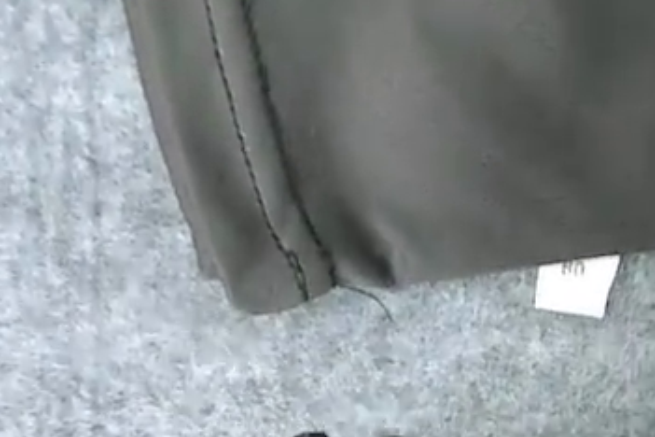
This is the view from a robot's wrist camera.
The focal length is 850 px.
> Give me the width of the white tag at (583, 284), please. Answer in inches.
approximately 0.6 inches
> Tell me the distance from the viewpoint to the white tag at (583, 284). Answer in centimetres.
approximately 18.3 centimetres
